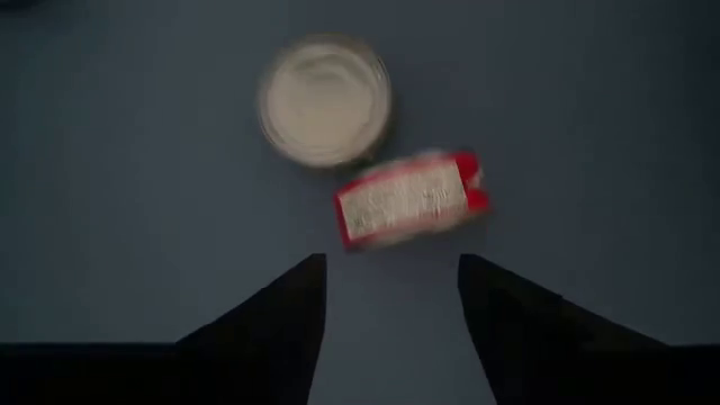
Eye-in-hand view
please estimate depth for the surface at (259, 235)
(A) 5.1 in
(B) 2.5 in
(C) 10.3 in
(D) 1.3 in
(C) 10.3 in
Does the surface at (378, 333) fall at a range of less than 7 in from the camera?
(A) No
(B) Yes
(A) No
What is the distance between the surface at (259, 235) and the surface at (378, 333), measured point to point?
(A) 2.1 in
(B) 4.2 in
(B) 4.2 in
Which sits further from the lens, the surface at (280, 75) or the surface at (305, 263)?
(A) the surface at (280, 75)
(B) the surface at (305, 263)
(A) the surface at (280, 75)
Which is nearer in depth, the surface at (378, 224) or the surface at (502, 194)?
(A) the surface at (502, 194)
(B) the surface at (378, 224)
(B) the surface at (378, 224)
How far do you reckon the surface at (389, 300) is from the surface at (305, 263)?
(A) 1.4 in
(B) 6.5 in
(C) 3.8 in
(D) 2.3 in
(B) 6.5 in
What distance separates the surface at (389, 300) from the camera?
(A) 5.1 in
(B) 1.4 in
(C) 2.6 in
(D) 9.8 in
(D) 9.8 in
